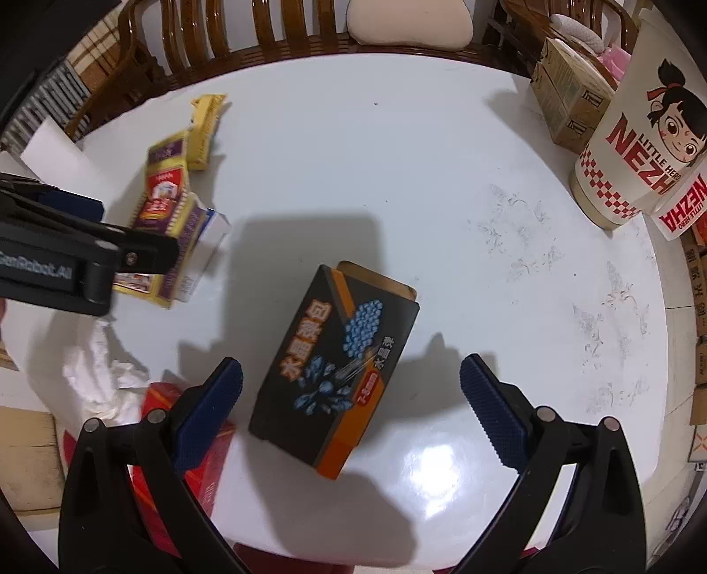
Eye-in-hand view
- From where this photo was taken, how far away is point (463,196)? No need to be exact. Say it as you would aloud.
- seventeen centimetres
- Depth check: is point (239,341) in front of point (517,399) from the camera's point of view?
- no
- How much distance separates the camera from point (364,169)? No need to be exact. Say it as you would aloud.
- eighteen centimetres
